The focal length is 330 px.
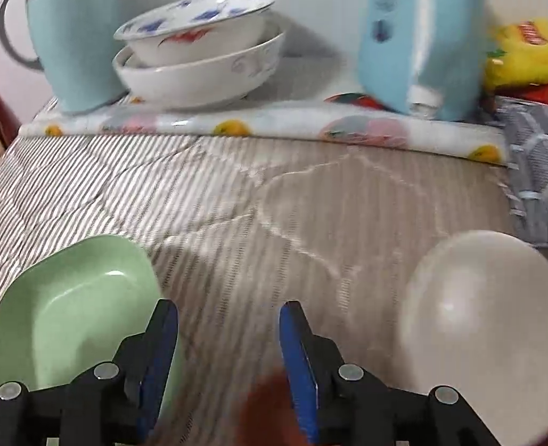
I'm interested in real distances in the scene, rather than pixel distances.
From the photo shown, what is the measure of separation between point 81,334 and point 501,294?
283 mm

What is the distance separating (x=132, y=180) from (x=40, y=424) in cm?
26.8

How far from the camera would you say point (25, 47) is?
428 mm

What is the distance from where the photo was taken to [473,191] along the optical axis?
0.846 ft

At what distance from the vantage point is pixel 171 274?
0.231 metres

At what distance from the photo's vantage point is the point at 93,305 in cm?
20.1

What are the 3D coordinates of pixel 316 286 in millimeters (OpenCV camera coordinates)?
(30, 43, 220)

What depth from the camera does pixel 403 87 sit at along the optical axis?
0.282m

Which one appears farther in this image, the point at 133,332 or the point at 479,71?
the point at 479,71

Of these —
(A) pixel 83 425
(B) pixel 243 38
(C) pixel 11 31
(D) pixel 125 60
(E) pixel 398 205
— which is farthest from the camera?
(C) pixel 11 31

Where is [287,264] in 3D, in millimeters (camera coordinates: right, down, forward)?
(10, 29, 230)

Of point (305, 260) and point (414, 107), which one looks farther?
point (414, 107)

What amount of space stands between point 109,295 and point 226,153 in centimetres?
16.8

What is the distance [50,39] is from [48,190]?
0.196 metres

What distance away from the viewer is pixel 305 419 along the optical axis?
0.240ft

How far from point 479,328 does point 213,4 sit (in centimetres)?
45.2

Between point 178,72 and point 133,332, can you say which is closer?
point 133,332

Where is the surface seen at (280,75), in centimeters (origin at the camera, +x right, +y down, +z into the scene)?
(1.2, -18.4, 38.3)

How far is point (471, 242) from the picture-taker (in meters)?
0.164

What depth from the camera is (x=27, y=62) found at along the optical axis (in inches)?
12.03

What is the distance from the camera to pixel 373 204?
25.7 cm

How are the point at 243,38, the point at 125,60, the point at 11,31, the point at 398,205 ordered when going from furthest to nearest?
the point at 11,31, the point at 125,60, the point at 243,38, the point at 398,205

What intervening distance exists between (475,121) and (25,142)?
22.93 inches
